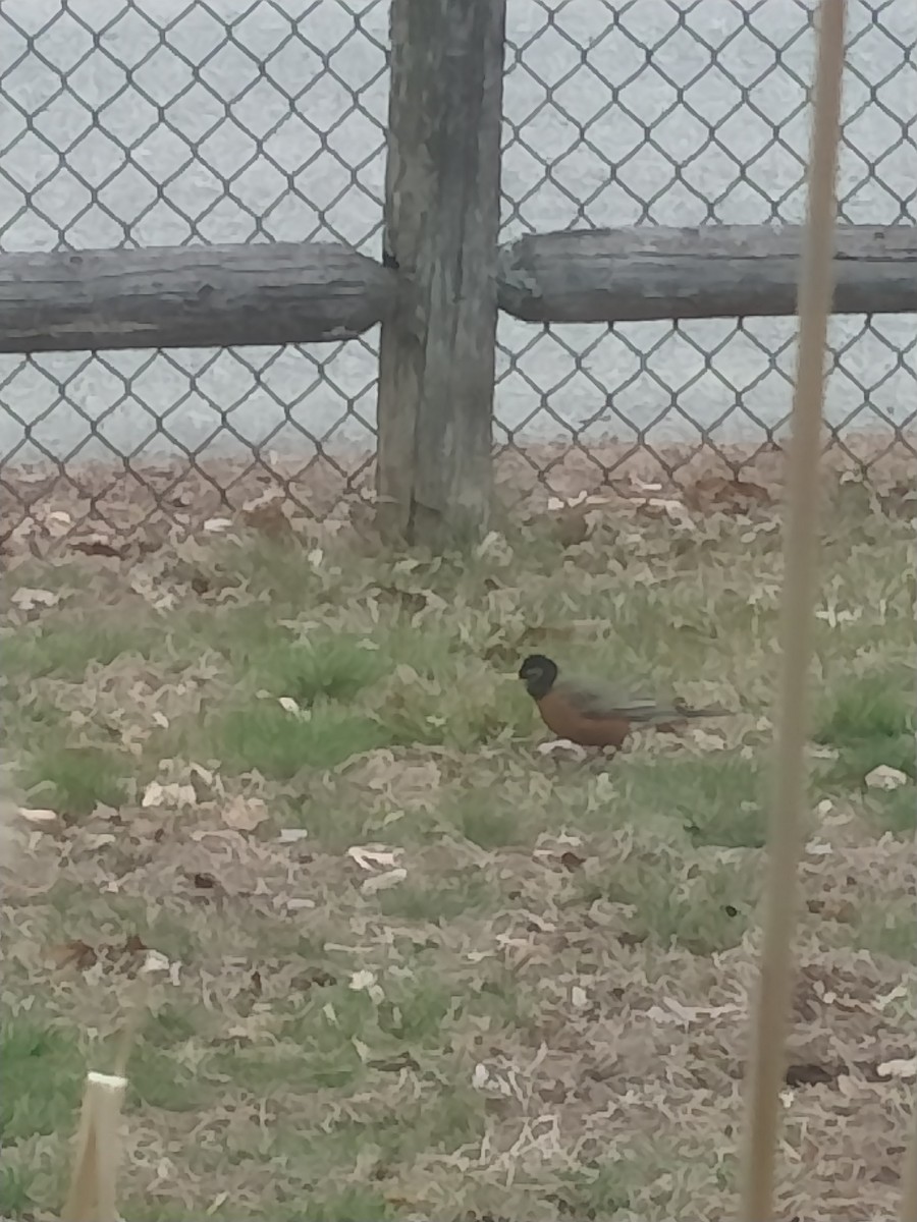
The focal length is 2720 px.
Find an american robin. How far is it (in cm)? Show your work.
Location: (597, 708)
Opposite edges: (526, 688), (723, 715)
Apparent size = sqrt((723 - 526)^2 + (715 - 688)^2) = 199 px
True size ≈ 23.0 cm
Depth = focal length * true size / apparent size = 2720 * 23.0 / 199 = 314.4 cm
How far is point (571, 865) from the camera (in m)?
2.911
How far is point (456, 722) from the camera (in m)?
3.198
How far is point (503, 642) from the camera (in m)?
3.413
